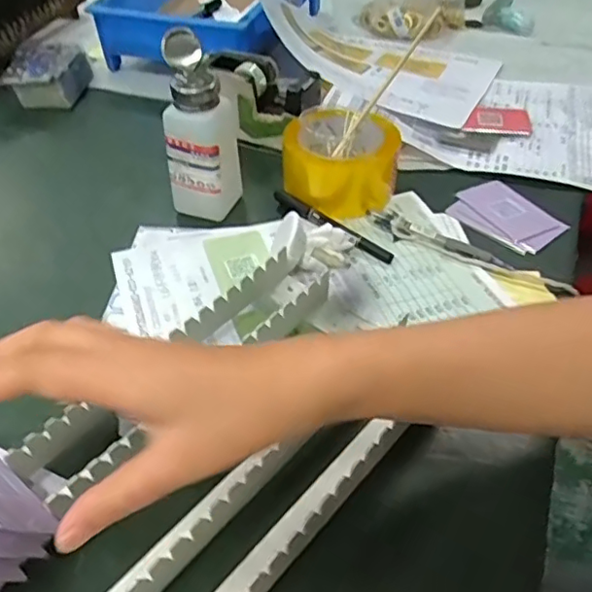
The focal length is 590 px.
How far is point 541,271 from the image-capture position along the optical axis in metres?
0.500

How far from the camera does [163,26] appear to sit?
2.275 feet

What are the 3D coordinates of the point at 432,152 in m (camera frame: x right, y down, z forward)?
(0.140, -0.148, 0.620)

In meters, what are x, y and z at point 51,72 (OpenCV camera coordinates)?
(-0.285, -0.260, 0.691)

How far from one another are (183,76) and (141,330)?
8.59 inches

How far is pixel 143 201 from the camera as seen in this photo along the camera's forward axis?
57.5cm

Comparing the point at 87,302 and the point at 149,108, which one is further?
the point at 149,108

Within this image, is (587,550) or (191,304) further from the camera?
(587,550)

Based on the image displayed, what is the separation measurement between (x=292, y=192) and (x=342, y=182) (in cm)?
5.5

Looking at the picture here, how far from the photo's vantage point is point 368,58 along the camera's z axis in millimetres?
765

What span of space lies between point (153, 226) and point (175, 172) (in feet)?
0.184

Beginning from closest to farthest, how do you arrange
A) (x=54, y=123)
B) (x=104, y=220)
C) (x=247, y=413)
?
(x=247, y=413), (x=104, y=220), (x=54, y=123)

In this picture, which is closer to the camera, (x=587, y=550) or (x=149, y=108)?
(x=149, y=108)

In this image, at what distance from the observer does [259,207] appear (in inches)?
22.67

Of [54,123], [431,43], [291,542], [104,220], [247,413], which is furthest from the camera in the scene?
[431,43]

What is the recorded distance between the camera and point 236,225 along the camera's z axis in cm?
55.2

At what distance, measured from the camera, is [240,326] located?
478 millimetres

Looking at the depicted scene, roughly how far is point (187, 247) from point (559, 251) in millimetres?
324

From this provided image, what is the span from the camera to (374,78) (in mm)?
718

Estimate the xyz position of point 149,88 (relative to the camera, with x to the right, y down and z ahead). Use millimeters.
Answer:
(-180, -253, 731)

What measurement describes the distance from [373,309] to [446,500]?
170 millimetres

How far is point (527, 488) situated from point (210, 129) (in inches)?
14.27

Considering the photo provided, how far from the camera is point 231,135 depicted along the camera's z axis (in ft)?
1.759
